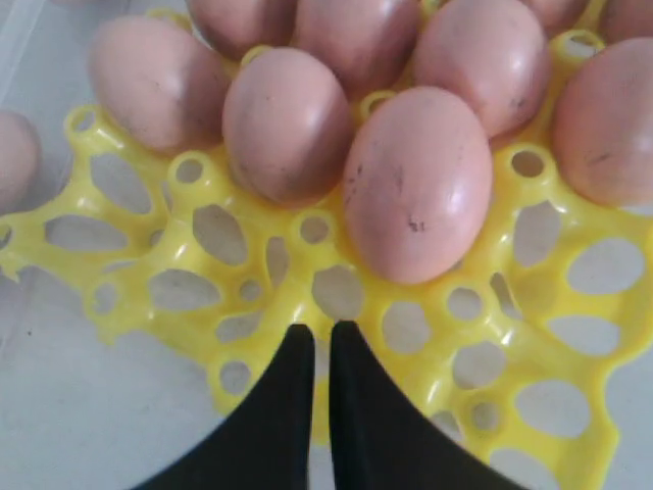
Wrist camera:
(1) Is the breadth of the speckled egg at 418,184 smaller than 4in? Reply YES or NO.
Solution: YES
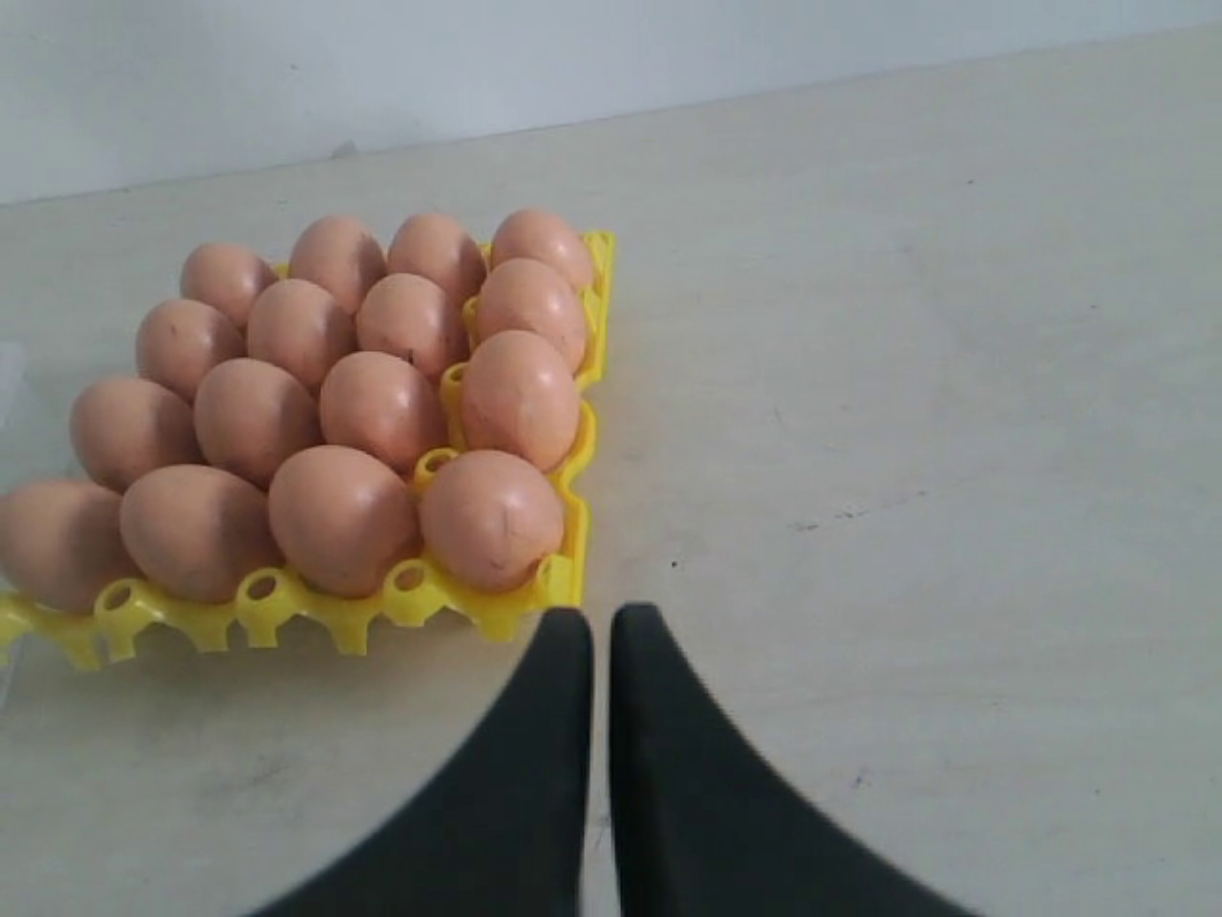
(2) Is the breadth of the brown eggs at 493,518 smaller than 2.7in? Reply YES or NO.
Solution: YES
